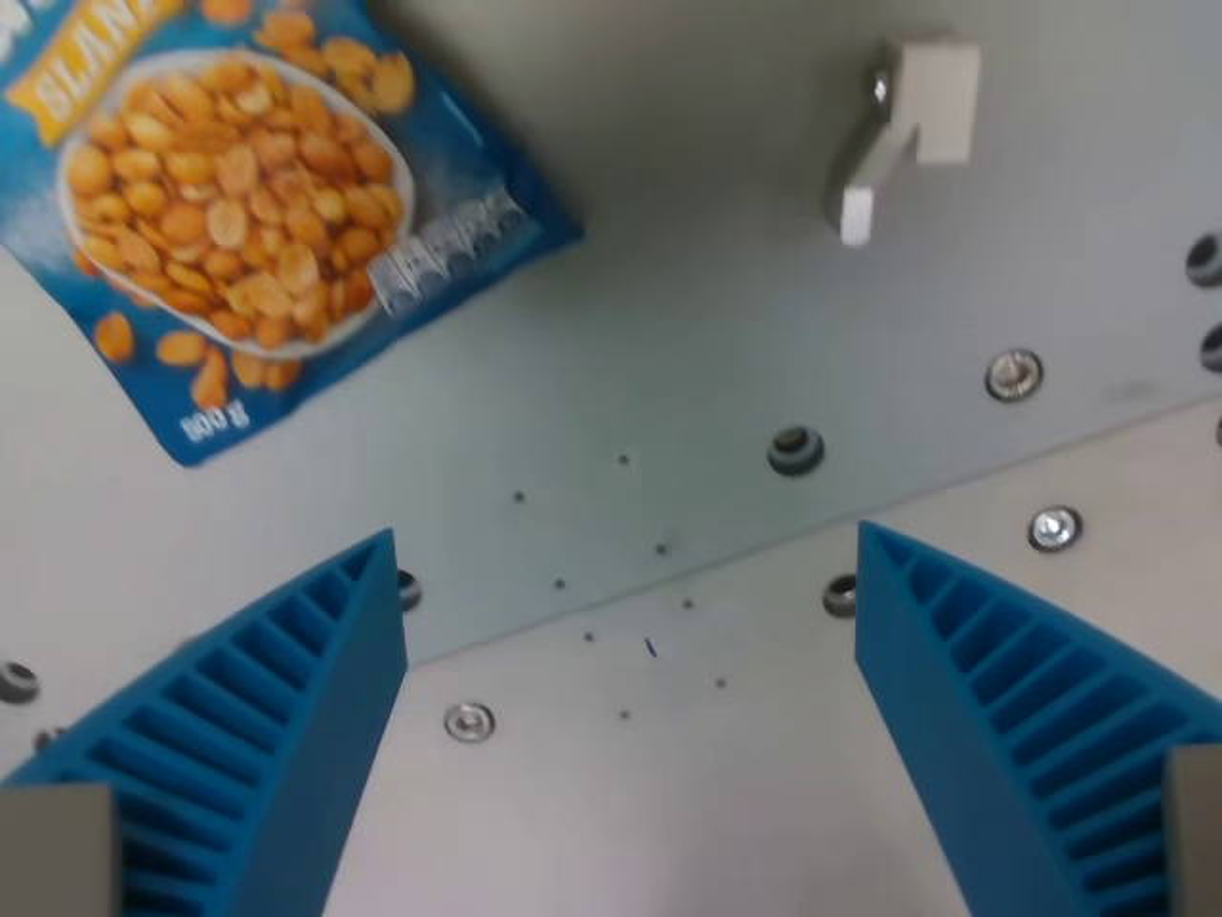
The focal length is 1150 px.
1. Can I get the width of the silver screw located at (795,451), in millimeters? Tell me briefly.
Around 18 millimeters across.
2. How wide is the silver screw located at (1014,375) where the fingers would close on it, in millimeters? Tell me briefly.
About 18 millimeters across.
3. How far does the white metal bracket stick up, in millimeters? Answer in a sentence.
It stands 22 millimeters high.
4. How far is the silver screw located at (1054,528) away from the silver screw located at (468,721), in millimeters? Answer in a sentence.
That's roughly 214 millimeters.
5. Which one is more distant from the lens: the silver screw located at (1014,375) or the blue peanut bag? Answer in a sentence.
The silver screw is farther.
